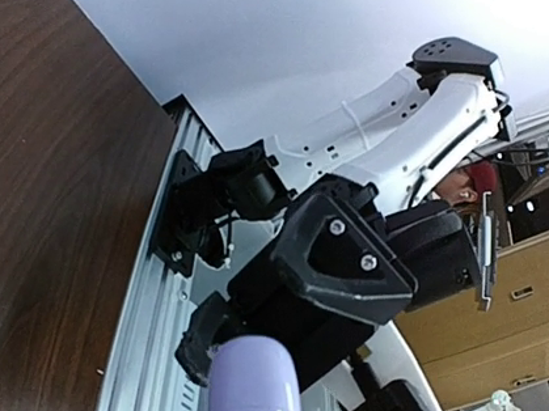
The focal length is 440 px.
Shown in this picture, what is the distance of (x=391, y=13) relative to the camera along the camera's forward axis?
606 millimetres

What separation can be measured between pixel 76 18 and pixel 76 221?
0.301 meters

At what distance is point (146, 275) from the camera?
1.494ft

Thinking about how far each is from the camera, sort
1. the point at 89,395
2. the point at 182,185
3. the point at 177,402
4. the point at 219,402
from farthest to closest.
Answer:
1. the point at 182,185
2. the point at 177,402
3. the point at 89,395
4. the point at 219,402

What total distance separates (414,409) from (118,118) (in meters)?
0.477

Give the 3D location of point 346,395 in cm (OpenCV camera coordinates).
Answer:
(3.9, 9.9, 21.3)

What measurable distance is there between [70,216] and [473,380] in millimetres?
2825

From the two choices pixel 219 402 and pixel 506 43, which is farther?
pixel 506 43

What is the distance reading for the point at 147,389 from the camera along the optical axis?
0.383m

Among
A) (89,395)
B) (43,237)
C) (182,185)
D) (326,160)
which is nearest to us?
(89,395)

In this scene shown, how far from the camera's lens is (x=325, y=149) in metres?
0.471

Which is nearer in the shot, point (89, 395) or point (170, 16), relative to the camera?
point (89, 395)

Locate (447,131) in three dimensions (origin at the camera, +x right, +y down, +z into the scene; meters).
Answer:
(0.151, -0.067, 0.364)

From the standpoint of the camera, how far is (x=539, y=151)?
0.686m

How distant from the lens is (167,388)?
407 millimetres

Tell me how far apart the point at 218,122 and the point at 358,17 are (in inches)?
11.25

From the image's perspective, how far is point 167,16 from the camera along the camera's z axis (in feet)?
1.985

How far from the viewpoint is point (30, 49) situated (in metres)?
0.413

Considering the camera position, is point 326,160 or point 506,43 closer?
point 326,160

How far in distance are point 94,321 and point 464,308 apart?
108.83 inches

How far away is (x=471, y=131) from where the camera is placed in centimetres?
38.1

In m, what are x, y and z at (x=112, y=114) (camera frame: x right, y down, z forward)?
(-0.199, -0.115, 0.513)

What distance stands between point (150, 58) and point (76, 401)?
1.700ft
